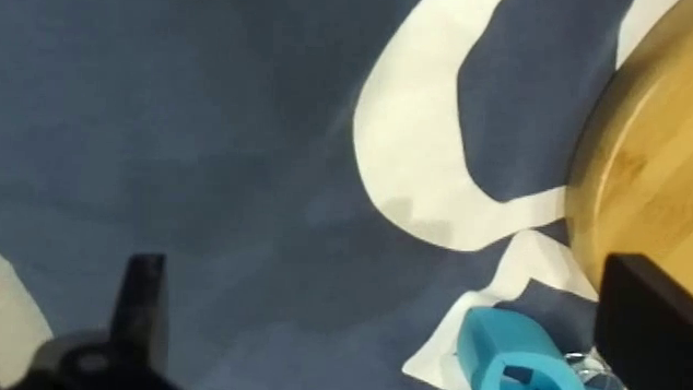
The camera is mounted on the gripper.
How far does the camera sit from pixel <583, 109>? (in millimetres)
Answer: 251 millimetres
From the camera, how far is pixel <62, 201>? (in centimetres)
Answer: 22.8 centimetres
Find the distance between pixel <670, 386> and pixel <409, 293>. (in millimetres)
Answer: 147 millimetres
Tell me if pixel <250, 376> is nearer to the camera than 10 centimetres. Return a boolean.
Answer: False
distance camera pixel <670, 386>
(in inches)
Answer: 5.6 inches
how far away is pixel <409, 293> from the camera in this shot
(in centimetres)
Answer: 28.6 centimetres
